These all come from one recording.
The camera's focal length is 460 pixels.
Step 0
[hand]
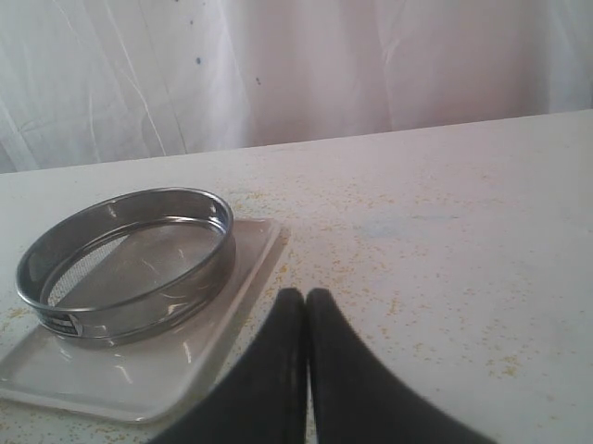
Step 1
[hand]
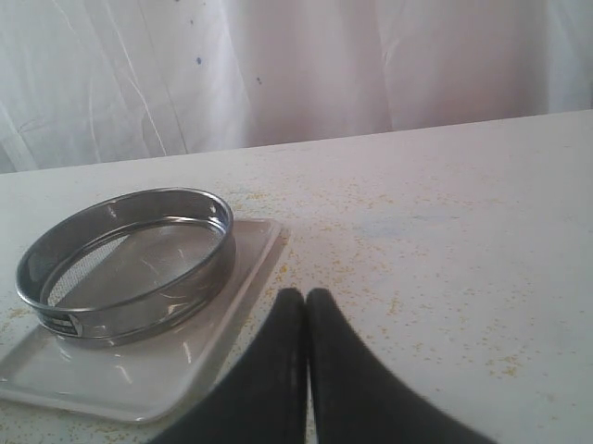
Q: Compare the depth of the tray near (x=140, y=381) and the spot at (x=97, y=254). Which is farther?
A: the spot at (x=97, y=254)
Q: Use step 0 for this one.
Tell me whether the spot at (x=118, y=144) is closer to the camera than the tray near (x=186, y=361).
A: No
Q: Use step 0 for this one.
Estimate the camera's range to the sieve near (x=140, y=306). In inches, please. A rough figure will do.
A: Depth: 14 inches.
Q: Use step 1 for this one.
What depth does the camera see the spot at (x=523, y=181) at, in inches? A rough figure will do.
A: 20 inches, roughly.
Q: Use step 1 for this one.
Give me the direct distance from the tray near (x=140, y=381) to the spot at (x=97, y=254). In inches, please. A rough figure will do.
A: 8 inches or so.
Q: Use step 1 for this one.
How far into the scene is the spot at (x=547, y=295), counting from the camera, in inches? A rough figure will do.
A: That's 14 inches.
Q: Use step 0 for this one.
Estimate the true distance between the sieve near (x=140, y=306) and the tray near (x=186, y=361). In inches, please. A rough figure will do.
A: That's roughly 2 inches.
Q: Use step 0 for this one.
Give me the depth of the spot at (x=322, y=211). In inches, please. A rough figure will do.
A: Maybe 21 inches.
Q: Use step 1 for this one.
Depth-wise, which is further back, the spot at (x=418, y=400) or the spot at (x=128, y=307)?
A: The spot at (x=128, y=307) is deeper.
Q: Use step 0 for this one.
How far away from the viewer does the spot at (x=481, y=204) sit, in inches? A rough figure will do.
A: The camera is 19 inches from the spot at (x=481, y=204).
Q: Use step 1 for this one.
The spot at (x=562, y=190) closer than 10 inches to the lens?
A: No
